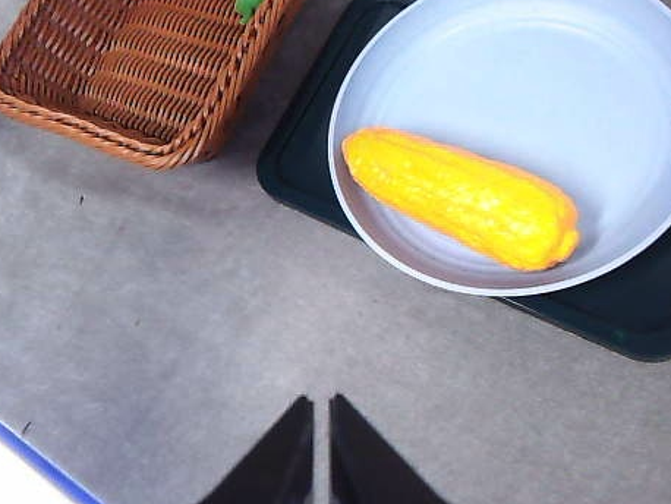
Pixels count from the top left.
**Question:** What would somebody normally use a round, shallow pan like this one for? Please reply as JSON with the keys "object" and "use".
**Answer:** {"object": "pan", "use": "cooking or frying food"}

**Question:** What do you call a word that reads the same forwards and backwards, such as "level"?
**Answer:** A word like that is called a palindrome.

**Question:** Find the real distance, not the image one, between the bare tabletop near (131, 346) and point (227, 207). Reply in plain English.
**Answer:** The vector from the bare tabletop near (131, 346) to point (227, 207) has a length of 4.2 inches.

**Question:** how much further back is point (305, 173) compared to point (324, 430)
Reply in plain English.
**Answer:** Relative to point (324, 430), point (305, 173) is further back by 11.8 inches.

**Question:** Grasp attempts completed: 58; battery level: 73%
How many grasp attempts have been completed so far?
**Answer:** 58 grasp attempts

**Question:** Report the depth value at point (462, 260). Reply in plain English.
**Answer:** Measured from the camera, point (462, 260) is 14.0 inches away.

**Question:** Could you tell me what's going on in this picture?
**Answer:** A yellow ear of corn, possibly a toy, lies in a round, pale pan that rests on a dark flat item. A brown woven basket with a bit of something green at its edge sits nearby on a grey surface. Dark gripper fingers reach in from the bottom of the view.

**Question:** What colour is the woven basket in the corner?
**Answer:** The woven basket is an orangey brown.

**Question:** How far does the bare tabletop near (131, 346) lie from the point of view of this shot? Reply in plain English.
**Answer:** From the lens, the bare tabletop near (131, 346) is about 16.1 inches away.

